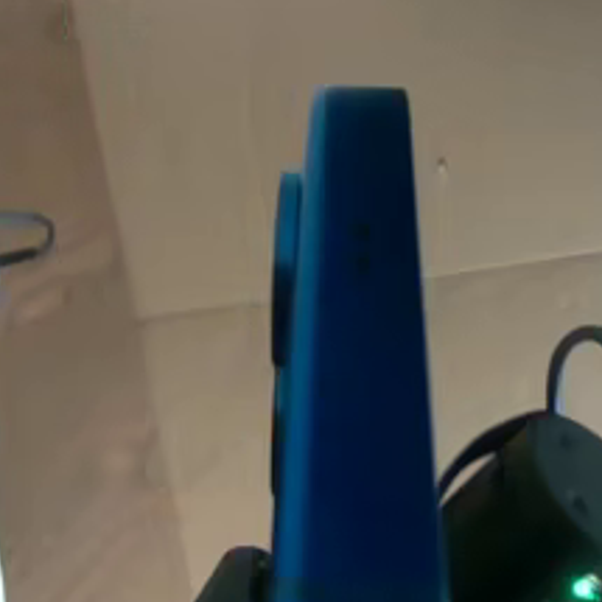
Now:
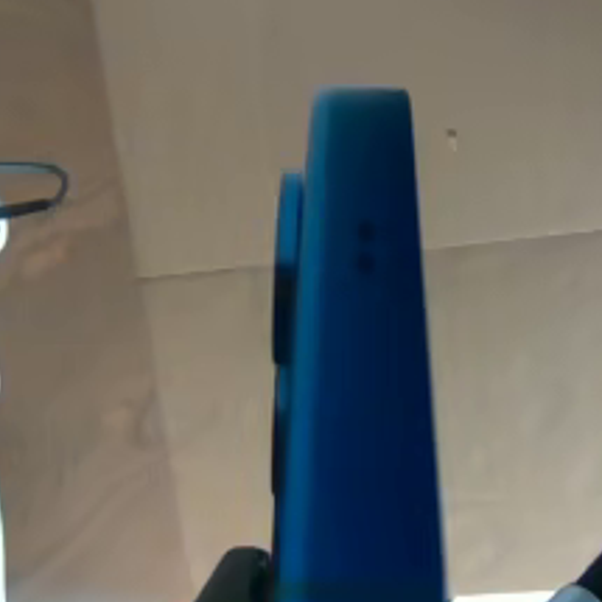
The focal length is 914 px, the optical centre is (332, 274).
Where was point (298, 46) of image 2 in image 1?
[285, 82]
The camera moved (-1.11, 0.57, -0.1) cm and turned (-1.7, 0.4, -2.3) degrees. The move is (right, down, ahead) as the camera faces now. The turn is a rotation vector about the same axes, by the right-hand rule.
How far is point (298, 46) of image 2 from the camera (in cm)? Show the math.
Match in image 1: (285, 82)
Lens distortion: small
Corrected for the turn = (285, 82) rotated by (1.7, -0.4, 2.3) degrees = (287, 52)
Disparity in x = 287 - 298 = -11 px
Pixels from centre = 287 - 332 = -45 px
Depth = (focal length × move right - pixels from centre × move ahead) / disparity = (914 × (-1.11) - (-45) × (-0.1)) / (-11) = (-1014.54 - 4.5) / (-11) = -1019.04 / (-11) = 92.6 cm
